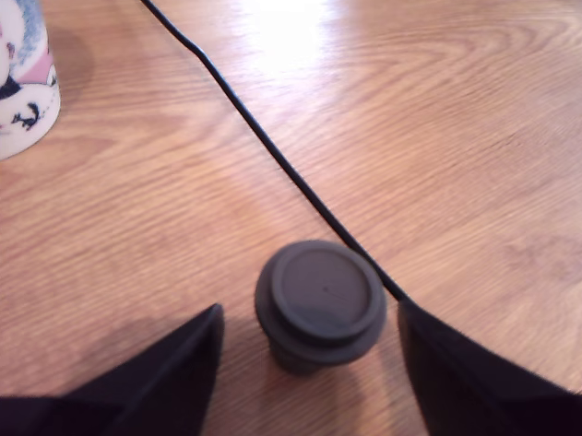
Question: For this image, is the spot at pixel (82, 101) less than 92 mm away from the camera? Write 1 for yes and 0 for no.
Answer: 0

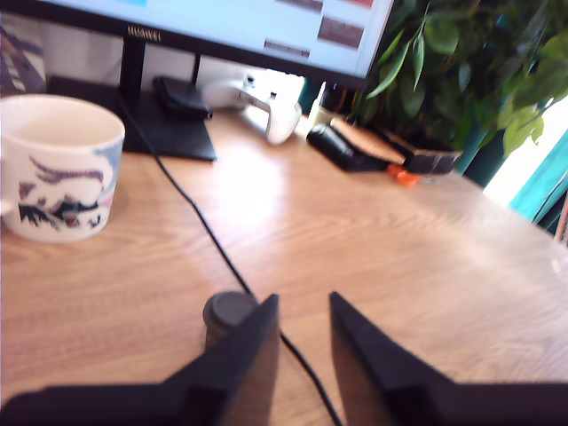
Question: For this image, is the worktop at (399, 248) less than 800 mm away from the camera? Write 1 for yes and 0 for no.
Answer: 1

